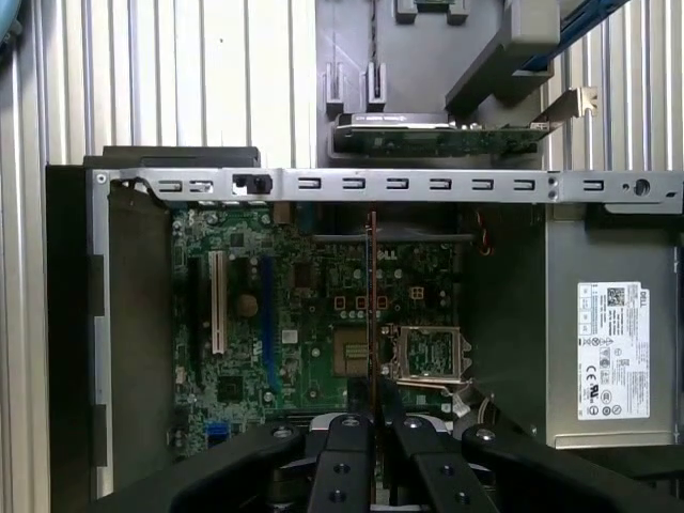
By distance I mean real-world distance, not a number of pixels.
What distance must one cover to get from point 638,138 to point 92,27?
20.13 inches

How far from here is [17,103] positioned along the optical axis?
365mm

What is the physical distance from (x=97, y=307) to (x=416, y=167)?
27.6 centimetres

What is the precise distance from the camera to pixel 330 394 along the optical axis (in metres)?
0.371

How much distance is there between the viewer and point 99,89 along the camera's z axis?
0.369 m

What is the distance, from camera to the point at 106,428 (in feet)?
0.707

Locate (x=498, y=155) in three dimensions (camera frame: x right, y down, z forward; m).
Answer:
(0.134, -0.091, 0.362)

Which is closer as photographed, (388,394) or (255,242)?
(388,394)

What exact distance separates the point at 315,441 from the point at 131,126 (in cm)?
35.6

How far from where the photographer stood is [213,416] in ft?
1.203

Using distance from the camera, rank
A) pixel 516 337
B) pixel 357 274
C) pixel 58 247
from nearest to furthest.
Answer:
pixel 58 247 → pixel 516 337 → pixel 357 274

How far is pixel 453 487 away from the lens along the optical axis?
81 millimetres

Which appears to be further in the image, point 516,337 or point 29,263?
point 29,263

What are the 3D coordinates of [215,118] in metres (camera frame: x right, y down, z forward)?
(-0.114, -0.128, 0.374)

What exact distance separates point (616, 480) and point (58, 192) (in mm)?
242

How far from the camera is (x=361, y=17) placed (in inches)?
14.70

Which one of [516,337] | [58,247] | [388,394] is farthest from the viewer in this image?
[516,337]

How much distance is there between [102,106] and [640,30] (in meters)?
0.503

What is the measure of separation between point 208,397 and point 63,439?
0.161 metres

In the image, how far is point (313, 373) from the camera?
1.216 ft

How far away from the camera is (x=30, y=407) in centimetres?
36.7

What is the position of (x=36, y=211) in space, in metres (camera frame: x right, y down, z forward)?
(-0.269, -0.044, 0.367)

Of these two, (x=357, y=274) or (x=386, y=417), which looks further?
(x=357, y=274)
